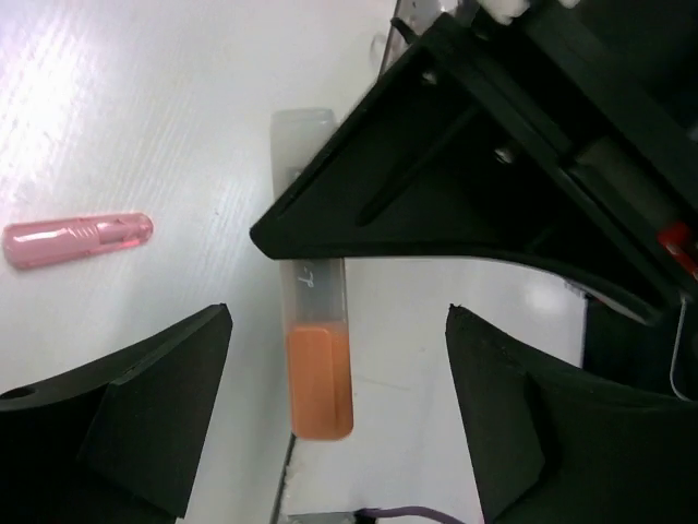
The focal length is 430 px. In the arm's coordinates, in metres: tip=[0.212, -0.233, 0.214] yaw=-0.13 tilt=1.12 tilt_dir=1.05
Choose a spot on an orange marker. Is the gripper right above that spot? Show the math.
Orange marker: pixel (313, 284)
Going straight down, the gripper lands at: (333, 315)
Gap right in the image ≈ -0.010 m
Gap up in the image ≈ 0.011 m
Image right, in the arm's axes = (cos(yaw), sin(yaw)) = (cos(-0.13), sin(-0.13)) = (0.992, -0.130)
Image up, in the arm's axes = (-sin(yaw), cos(yaw)) = (0.130, 0.992)
Move = gap right · image right + gap up · image up = -0.010 · (0.992, -0.130) + 0.011 · (0.130, 0.992) = (-0.008, 0.012) m
New position = tip + move = (0.212, -0.233) + (-0.008, 0.012) = (0.204, -0.221) m
Distance to move = √((-0.008)² + 0.012²) = 0.014 m
Lined up (within 0.02 m)? 0.014 < 0.02, so yes
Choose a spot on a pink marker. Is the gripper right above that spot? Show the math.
Pink marker: pixel (35, 245)
Going straight down, the gripper lands at: (333, 315)
Gap right in the image ≈ -0.081 m
Gap up in the image ≈ 0.043 m
Image right, in the arm's axes = (cos(yaw), sin(yaw)) = (cos(-0.13), sin(-0.13)) = (0.992, -0.130)
Image up, in the arm's axes = (-sin(yaw), cos(yaw)) = (0.130, 0.992)
Move = gap right · image right + gap up · image up = -0.081 · (0.992, -0.130) + 0.043 · (0.130, 0.992) = (-0.075, 0.053) m
New position = tip + move = (0.212, -0.233) + (-0.075, 0.053) = (0.137, -0.180) m
Distance to move = √((-0.075)² + 0.053²) = 0.092 m
Lined up (within 0.02 m)? 0.092 ≥ 0.02, so no
